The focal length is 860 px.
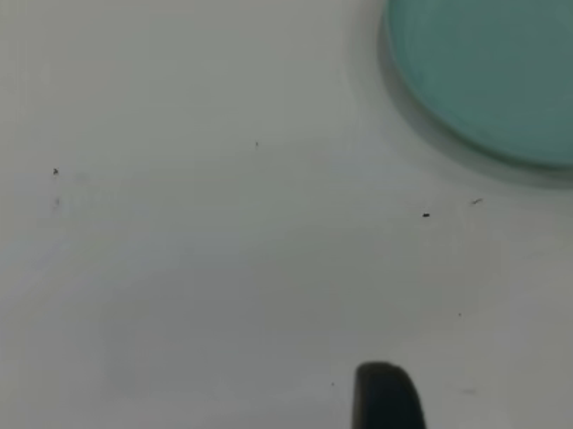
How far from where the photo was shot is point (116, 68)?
529 millimetres

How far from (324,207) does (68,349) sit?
6.23 inches

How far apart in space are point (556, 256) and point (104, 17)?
0.31 m

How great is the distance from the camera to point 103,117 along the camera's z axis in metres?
0.51

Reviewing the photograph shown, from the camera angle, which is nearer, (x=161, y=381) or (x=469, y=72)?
(x=161, y=381)

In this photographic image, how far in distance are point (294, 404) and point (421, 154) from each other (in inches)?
6.32

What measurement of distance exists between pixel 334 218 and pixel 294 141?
0.180 ft

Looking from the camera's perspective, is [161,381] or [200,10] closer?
[161,381]

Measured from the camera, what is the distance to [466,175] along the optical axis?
48.5 centimetres

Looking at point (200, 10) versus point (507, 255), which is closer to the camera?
point (507, 255)

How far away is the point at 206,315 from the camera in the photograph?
0.45 metres

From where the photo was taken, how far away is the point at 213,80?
522 mm

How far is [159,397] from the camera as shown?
43.4 centimetres

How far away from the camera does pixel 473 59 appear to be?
518 mm

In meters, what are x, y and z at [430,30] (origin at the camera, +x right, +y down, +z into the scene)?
(0.086, -0.111, 0.526)

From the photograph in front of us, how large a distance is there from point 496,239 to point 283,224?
11.4cm

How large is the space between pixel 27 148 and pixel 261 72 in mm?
147

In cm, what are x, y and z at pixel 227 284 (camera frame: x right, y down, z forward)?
(-3.2, 3.8, 46.1)

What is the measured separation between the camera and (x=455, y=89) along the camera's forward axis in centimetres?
50.8

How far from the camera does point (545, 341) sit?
44.1 centimetres

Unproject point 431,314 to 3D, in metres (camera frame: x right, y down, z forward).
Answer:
(0.075, 0.052, 0.449)
